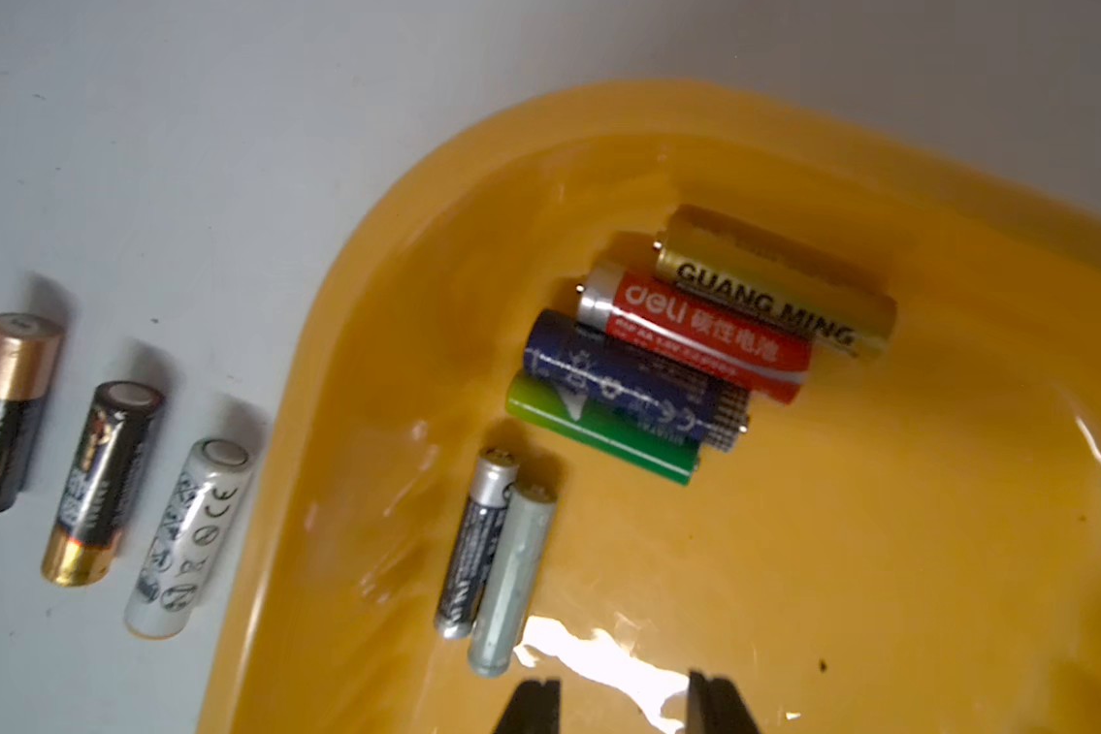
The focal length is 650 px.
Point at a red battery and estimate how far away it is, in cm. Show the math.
Pixel: (636, 307)
Edge pixels: (581, 287), (806, 374)
Apparent size = sqrt((806 - 581)^2 + (374 - 287)^2) = 241 px
Real size ≈ 4.8 cm
Distance = focal length * real size / apparent size = 650 * 4.8 / 241 = 12.9 cm
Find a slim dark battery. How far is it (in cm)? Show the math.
Pixel: (125, 404)
Edge pixels: (71, 586), (132, 381)
Apparent size = sqrt((132 - 71)^2 + (586 - 381)^2) = 214 px
Real size ≈ 5.1 cm
Distance = focal length * real size / apparent size = 650 * 5.1 / 214 = 15.5 cm
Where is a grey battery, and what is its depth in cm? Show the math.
Pixel: (494, 473)
Edge pixels: (447, 638), (501, 450)
Apparent size = sqrt((501 - 447)^2 + (638 - 450)^2) = 196 px
Real size ≈ 4.4 cm
Distance = focal length * real size / apparent size = 650 * 4.4 / 196 = 14.6 cm
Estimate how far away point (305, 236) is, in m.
0.150
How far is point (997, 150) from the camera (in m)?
0.130
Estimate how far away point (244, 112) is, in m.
0.147
